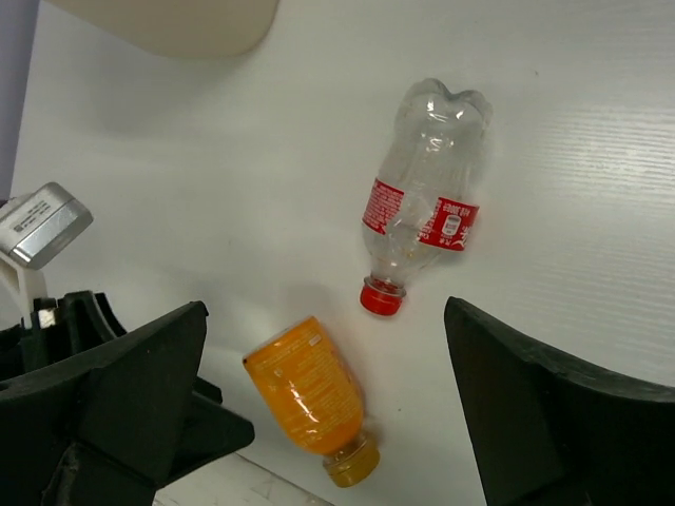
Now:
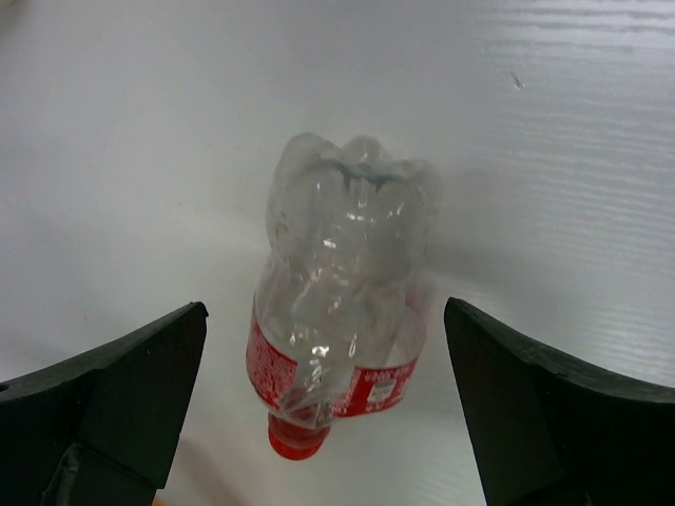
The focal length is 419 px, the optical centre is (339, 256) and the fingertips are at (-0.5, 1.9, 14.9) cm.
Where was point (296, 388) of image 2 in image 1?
[401, 213]
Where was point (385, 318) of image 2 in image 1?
[458, 168]
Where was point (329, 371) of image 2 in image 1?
[423, 199]
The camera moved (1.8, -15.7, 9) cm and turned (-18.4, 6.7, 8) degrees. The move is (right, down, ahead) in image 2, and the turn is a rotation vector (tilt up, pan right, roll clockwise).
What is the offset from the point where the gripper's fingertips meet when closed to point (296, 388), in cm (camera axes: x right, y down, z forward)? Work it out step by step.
Same point in image 1: (401, 213)
Lens distortion: small
With the camera's turn undone = (401, 213) rotated by (18.4, -6.7, -8) degrees = (338, 63)
Disparity in y = 63 - 388 = -325 px
Pixels from centre = 63 - 256 = -193 px
Depth = (focal length × move down - pixels from centre × move ahead) / disparity = (419 × (-15.7) - (-193) × 9) / (-325) = (-6578.3 - (-1737)) / (-325) = -4841.3 / (-325) = 14.9 cm
Right of the camera = (x - centre x) × depth / focal length = (296 - 339) × 14.9 / 419 = -1.5 cm
Down from the camera = (y - centre y) × depth / focal length = (388 - 256) × 14.9 / 419 = 4.7 cm
From the fingertips = (right, down, depth) - fingertips = (-1.5, 4.7, 14.9) - (-0.5, 1.9, 14.9) = (-1.0, 2.8, 0.0) cm
Is that point where the fingertips would close? maybe
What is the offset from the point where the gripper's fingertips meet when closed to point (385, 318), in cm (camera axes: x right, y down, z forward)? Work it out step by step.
Same point in image 1: (458, 168)
Lens distortion: small
With the camera's turn undone = (458, 168) rotated by (18.4, -6.7, -8) degrees = (394, 1)
Disparity in y = 1 - 318 = -317 px
Pixels from centre = 1 - 256 = -255 px
Depth = (focal length × move down - pixels from centre × move ahead) / disparity = (419 × (-15.7) - (-255) × 9) / (-317) = (-6578.3 - (-2295)) / (-317) = -4283.3 / (-317) = 13.5 cm
Right of the camera = (x - centre x) × depth / focal length = (385 - 339) × 13.5 / 419 = 1.5 cm
Down from the camera = (y - centre y) × depth / focal length = (318 - 256) × 13.5 / 419 = 2.0 cm
From the fingertips = (right, down, depth) - fingertips = (1.5, 2.0, 13.5) - (-0.5, 1.9, 14.9) = (2.0, 0.1, -1.4) cm
Is that point where the fingertips would close? maybe
